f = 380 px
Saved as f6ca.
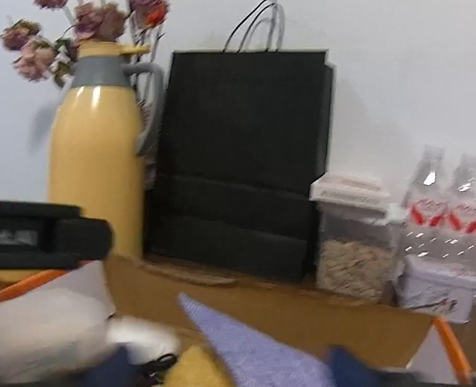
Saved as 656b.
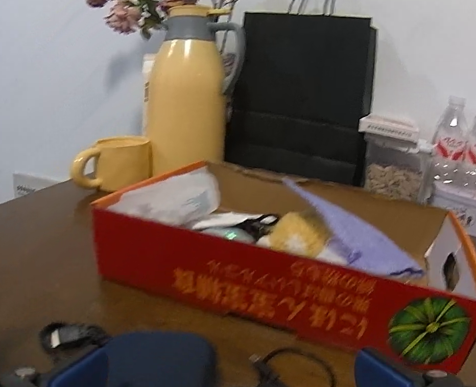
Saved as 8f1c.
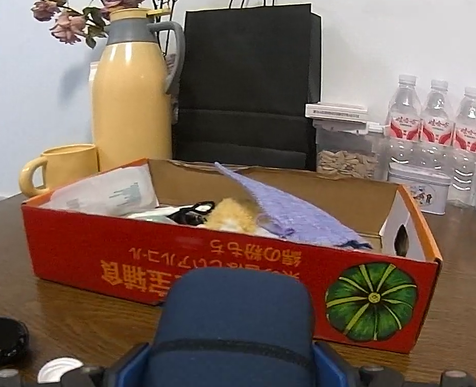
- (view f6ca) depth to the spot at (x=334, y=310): 30.0cm
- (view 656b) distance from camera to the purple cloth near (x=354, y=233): 31.9cm
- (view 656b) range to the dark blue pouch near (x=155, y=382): 17.1cm
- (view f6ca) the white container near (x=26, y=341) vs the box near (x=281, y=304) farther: the box
